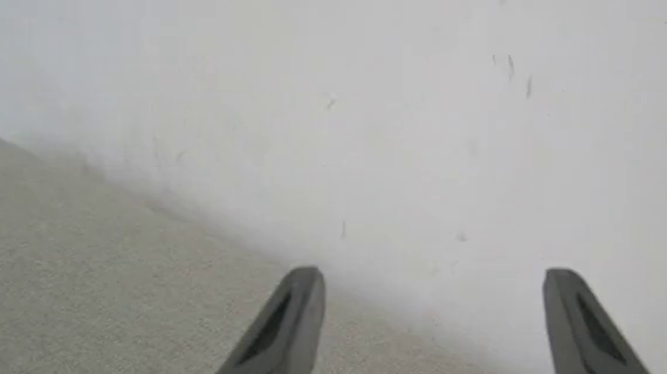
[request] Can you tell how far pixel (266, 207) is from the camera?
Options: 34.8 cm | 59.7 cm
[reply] 59.7 cm
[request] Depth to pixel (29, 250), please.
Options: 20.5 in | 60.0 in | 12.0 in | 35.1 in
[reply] 20.5 in
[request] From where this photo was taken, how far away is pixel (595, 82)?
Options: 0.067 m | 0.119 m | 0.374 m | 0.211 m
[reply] 0.374 m
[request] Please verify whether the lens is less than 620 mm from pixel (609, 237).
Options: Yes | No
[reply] Yes
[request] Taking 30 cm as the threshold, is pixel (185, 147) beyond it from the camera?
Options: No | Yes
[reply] Yes
